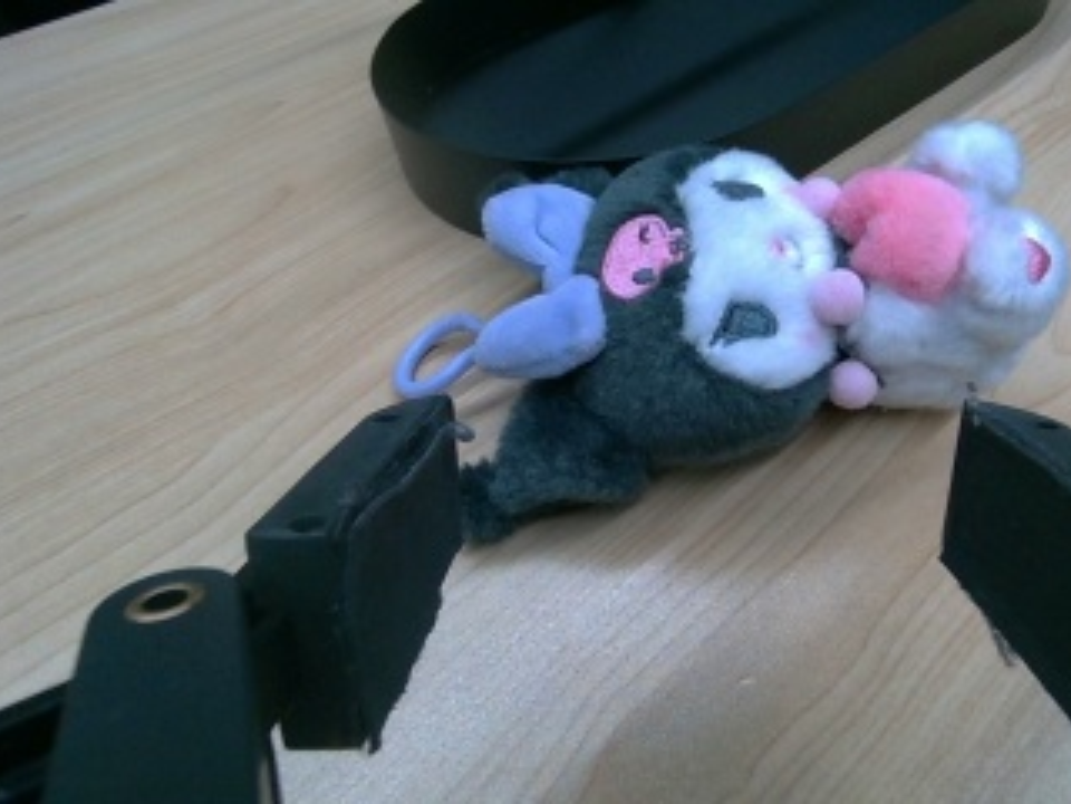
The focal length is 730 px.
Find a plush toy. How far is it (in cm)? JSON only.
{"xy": [958, 259], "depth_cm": 13.5}
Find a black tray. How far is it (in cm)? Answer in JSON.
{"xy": [537, 88], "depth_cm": 27.4}
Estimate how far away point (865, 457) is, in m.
0.164
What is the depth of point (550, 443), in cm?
14.8
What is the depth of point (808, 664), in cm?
13.6
